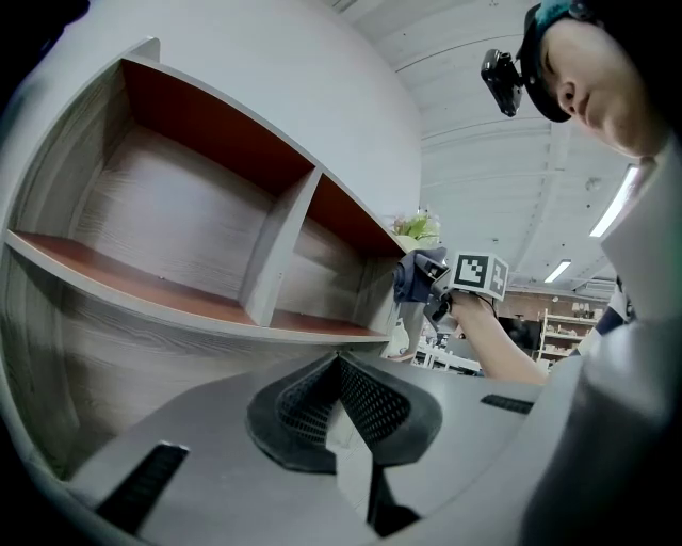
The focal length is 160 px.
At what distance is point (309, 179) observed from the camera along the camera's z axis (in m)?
0.183

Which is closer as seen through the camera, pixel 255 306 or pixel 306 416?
pixel 306 416

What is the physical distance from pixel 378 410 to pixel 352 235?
344 mm

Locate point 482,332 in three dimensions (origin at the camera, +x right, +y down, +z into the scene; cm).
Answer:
(23.8, 9.9, 20.7)

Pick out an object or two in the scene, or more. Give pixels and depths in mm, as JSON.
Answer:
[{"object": "cloth", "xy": [409, 278], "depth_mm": 356}]

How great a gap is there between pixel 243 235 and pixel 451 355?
2.591 m

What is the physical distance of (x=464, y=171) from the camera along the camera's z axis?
1385mm

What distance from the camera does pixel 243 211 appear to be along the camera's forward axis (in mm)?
243

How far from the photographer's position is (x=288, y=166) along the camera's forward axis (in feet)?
0.634

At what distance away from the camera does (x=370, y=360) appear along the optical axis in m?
0.092

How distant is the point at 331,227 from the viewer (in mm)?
359

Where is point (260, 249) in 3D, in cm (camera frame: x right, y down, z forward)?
(-11.9, -3.7, 22.7)

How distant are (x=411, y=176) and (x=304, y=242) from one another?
754mm

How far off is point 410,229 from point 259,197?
0.433 metres

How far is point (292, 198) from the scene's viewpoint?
0.201 meters

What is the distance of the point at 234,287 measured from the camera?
245 millimetres

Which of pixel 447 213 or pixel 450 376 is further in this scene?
pixel 447 213

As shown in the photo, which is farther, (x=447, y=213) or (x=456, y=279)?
(x=447, y=213)
